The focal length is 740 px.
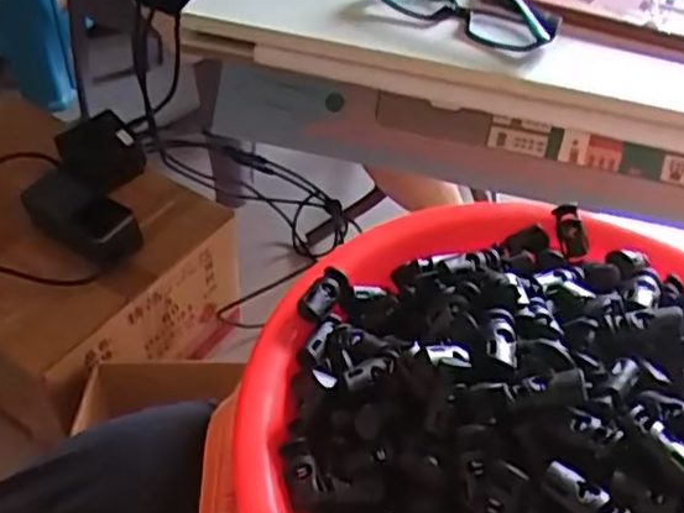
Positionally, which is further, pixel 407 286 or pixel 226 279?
pixel 226 279

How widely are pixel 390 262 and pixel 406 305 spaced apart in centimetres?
3.8

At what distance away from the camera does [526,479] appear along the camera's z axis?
0.789 feet

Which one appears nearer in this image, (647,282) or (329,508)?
(329,508)

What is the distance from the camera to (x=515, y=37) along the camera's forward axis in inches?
20.65

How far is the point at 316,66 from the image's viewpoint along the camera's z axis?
0.51m

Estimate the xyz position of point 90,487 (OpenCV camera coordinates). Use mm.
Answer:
(-100, 92, 293)

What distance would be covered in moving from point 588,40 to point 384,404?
1.127 feet

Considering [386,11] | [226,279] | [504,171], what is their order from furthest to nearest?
1. [226,279]
2. [504,171]
3. [386,11]

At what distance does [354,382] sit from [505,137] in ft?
1.21

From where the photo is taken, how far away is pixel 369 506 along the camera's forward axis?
0.867 feet

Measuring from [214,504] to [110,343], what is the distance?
1.567 ft

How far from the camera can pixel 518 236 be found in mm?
374

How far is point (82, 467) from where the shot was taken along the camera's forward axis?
30.1 centimetres

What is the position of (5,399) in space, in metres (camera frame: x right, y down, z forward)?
(-0.358, 0.153, 0.777)

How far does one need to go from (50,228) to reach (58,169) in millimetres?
75

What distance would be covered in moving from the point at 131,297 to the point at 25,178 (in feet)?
0.75

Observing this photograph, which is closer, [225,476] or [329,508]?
[329,508]

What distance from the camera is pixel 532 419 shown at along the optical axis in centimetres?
25.2

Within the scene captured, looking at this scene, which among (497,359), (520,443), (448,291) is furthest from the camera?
(448,291)

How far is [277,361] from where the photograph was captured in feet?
1.02

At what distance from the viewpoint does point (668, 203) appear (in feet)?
1.97

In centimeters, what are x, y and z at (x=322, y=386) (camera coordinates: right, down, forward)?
(-0.8, 5.1, 29.4)
